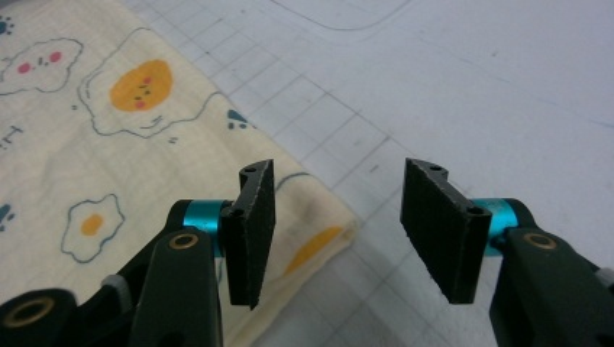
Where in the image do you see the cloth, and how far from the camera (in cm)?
(109, 145), 16.1 cm

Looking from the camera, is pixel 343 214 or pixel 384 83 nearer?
pixel 343 214

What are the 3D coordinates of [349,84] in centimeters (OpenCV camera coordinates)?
(2.1, -4.4, 15.7)

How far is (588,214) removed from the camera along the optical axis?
0.111m

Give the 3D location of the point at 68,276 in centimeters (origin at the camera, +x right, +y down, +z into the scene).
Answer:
(-9.8, 4.3, 12.9)

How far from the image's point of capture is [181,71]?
0.173m

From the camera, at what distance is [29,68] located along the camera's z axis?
205 millimetres

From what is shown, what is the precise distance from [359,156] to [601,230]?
8.8 centimetres

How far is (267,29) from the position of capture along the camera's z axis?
0.613 feet

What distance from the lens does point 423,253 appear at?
0.083 m

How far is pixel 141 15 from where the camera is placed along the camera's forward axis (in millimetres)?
216

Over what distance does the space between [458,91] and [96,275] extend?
0.578 feet

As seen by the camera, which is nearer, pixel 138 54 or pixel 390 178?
pixel 390 178

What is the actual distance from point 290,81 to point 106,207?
107mm

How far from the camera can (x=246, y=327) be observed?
0.109 metres

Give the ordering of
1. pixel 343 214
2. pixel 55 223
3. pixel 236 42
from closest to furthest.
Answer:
1. pixel 343 214
2. pixel 55 223
3. pixel 236 42

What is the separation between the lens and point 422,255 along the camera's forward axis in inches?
3.31

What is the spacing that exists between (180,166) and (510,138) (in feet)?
0.475
